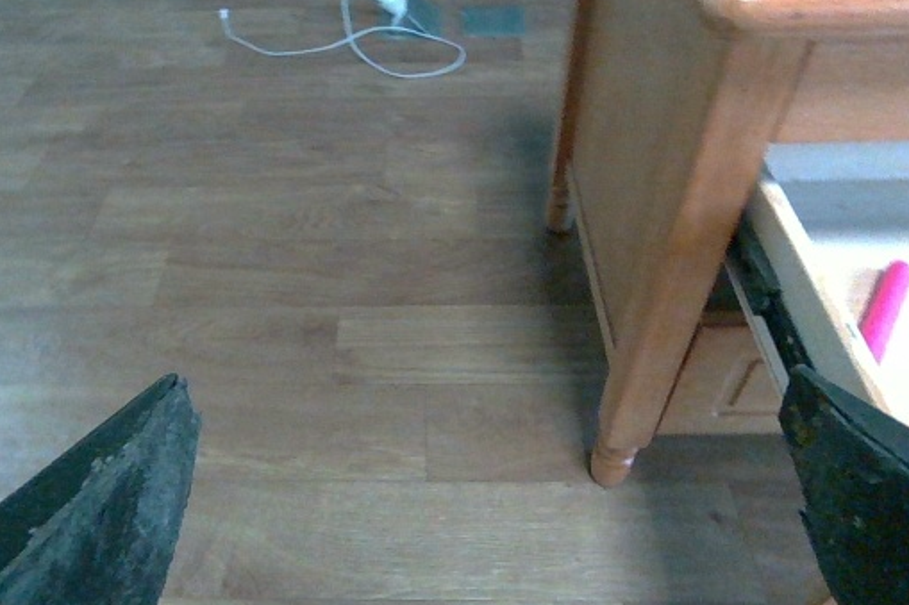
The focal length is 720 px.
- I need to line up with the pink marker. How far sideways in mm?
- 285 mm to the right
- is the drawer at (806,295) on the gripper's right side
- yes
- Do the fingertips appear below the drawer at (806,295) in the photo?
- yes
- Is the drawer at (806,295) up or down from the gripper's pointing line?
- down
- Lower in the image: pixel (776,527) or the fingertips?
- pixel (776,527)
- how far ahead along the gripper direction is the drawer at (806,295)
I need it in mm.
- 234 mm
